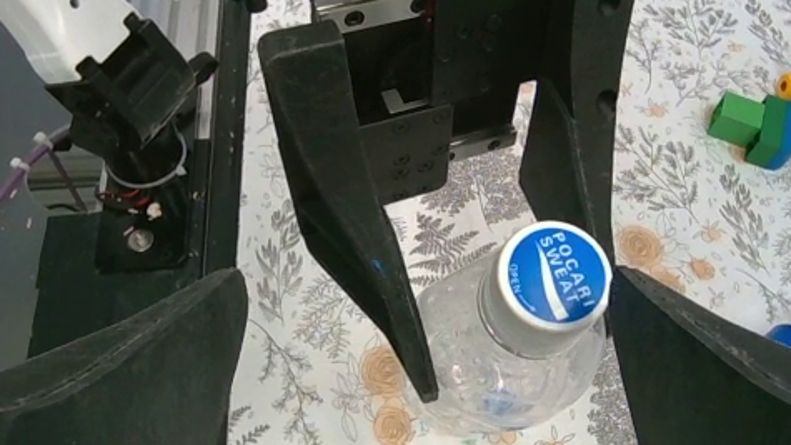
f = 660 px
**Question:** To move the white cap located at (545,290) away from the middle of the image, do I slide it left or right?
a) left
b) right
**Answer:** b

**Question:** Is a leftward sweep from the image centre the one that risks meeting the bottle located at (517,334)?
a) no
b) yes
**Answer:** a

